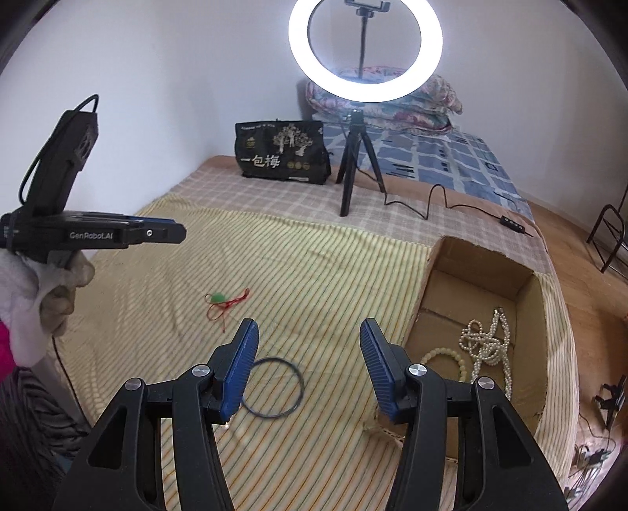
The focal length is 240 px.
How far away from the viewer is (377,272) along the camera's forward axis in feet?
1.088

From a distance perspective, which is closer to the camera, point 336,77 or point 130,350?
point 130,350

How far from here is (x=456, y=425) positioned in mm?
167

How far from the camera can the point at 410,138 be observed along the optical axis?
2.923 ft

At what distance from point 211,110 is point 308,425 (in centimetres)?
81.8

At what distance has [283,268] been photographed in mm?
350

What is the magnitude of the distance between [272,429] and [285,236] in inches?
11.50

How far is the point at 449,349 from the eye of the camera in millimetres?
230

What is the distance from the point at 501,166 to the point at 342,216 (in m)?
0.899

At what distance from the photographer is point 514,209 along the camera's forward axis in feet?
1.582

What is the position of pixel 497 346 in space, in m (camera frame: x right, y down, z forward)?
(0.218, 0.098, 0.205)

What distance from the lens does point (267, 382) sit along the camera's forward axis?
0.231 metres

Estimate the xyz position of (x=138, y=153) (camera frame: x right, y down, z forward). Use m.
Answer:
(-0.429, -0.271, 0.452)

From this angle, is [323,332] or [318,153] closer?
[323,332]

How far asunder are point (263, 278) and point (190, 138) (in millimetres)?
545

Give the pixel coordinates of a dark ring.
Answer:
[271,386]

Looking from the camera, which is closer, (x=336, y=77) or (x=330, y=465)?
(x=330, y=465)

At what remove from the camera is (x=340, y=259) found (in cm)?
35.5
